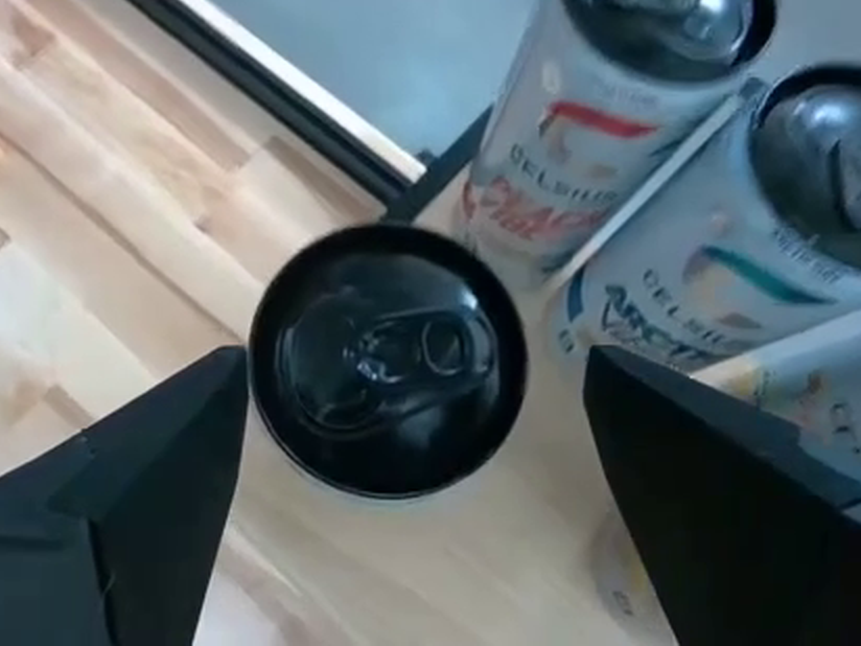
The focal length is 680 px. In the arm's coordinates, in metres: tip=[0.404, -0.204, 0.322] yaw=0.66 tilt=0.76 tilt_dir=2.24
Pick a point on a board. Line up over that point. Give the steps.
Board: pixel (542, 563)
Going straight down, the gripper lands at: (423, 410)
Error right in the picture ≈ 0.056 m
Error up in the picture ≈ -0.031 m
Picture right, in the arm's axes = (cos(yaw), sin(yaw)) = (cos(0.66), sin(0.66)) = (0.790, 0.613)
Picture up, in the arm's axes = (-sin(yaw), cos(yaw)) = (-0.613, 0.790)
Move = error right · picture right + error up · picture up = 0.056 · (0.790, 0.613) + (-0.031) · (-0.613, 0.790) = (0.063, 0.010) m
New position = tip + move = (0.404, -0.204) + (0.063, 0.010) = (0.467, -0.194) m
Distance to move = √(0.063² + 0.010²) = 0.064 m
Lined up already (within 0.02 m)? 0.064 ≥ 0.02, so no
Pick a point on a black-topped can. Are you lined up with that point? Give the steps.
Black-topped can: pixel (387, 358)
Going straight down, the gripper lands at: (423, 410)
Error right in the picture ≈ -0.007 m
Error up in the picture ≈ 0.011 m
Picture right, in the arm's axes = (cos(yaw), sin(yaw)) = (cos(0.66), sin(0.66)) = (0.790, 0.613)
Picture up, in the arm's axes = (-sin(yaw), cos(yaw)) = (-0.613, 0.790)
Move = error right · picture right + error up · picture up = -0.007 · (0.790, 0.613) + 0.011 · (-0.613, 0.790) = (-0.012, 0.004) m
New position = tip + move = (0.404, -0.204) + (-0.012, 0.004) = (0.392, -0.200) m
Distance to move = √((-0.012)² + 0.004²) = 0.013 m
Lined up (within 0.02 m)? 0.013 < 0.02, so yes
